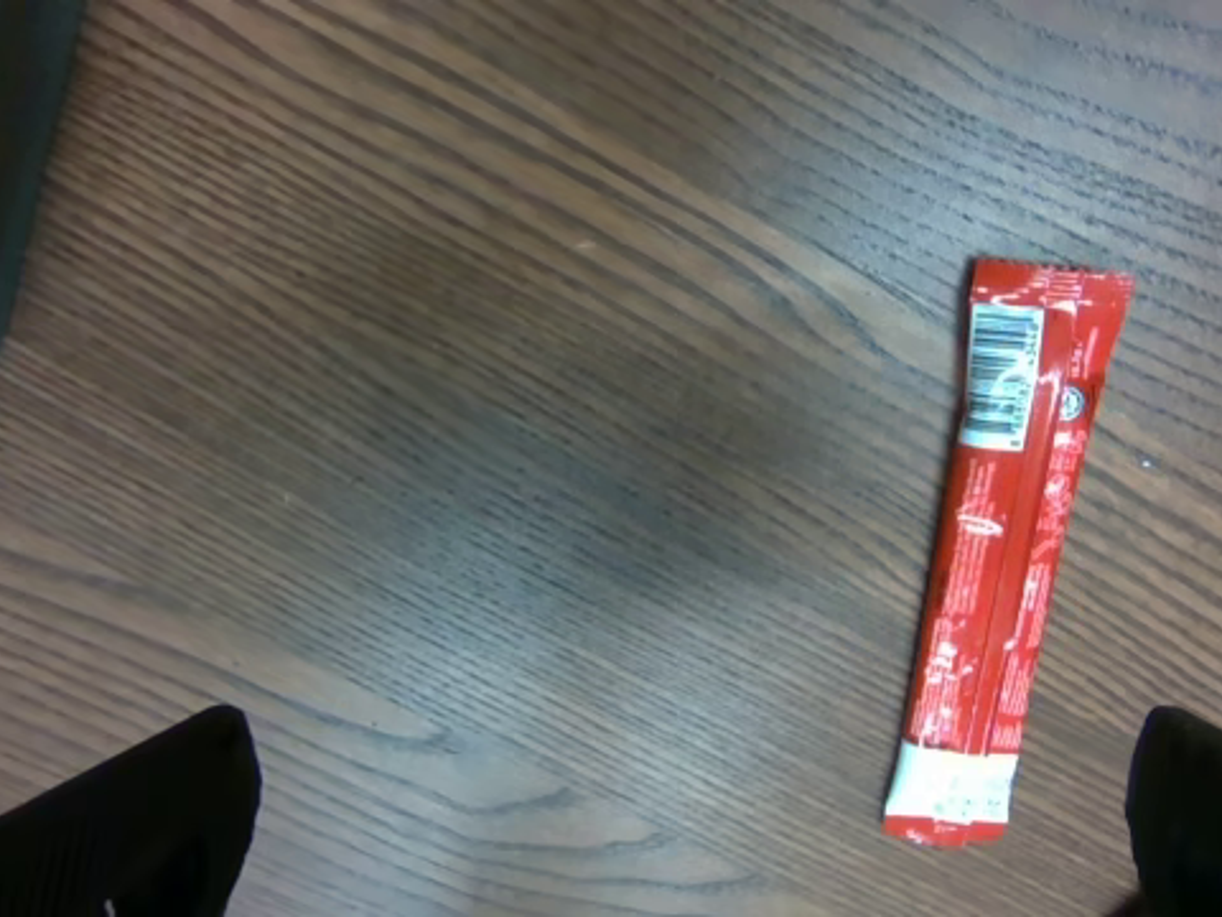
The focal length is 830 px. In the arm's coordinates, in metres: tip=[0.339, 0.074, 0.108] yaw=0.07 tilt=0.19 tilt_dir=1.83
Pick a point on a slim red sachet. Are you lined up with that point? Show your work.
Slim red sachet: at (1047, 309)
Where the gripper would land: (695, 469)
Gap right in the image ≈ 0.079 m
Gap up in the image ≈ 0.042 m
Image right, in the arm's axes = (cos(yaw), sin(yaw)) = (cos(0.07), sin(0.07)) = (0.998, 0.070)
Image up, in the arm's axes = (-sin(yaw), cos(yaw)) = (-0.070, 0.998)
Move = gap right × image right + gap up × image up = 0.079 × (0.998, 0.070) + 0.042 × (-0.070, 0.998) = (0.076, 0.047) m
Target = tip + move = (0.339, 0.074) + (0.076, 0.047) = (0.415, 0.121) m
Length of the move = √(0.076² + 0.047²) = 0.089 m
Lined up (within 0.02 m)? 0.089 ≥ 0.02, so no
